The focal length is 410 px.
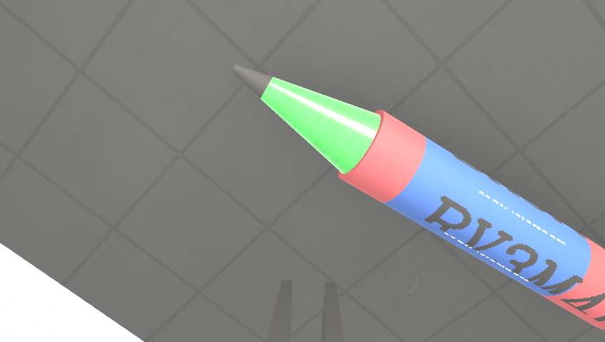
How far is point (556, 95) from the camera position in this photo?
92 mm

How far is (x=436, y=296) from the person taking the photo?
113 mm

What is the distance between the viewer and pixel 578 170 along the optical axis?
98 mm

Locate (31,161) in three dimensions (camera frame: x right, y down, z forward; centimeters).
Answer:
(-6.8, -0.2, 10.2)

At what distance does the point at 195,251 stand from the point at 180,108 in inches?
1.53

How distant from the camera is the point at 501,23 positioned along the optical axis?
0.285 ft

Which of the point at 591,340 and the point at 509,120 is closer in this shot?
the point at 509,120

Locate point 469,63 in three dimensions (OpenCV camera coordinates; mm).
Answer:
(37, -24, 90)

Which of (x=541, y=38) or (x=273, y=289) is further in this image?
(x=273, y=289)

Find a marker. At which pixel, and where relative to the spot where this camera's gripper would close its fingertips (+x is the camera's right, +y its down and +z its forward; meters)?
(444, 195), offset (0.028, -0.026, -0.011)

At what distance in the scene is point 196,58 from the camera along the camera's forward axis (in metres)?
0.09

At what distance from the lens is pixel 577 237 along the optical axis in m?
0.09

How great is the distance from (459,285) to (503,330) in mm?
21

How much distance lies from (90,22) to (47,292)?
0.257 ft

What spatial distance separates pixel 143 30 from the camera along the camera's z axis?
0.09 meters

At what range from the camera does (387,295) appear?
0.11 metres
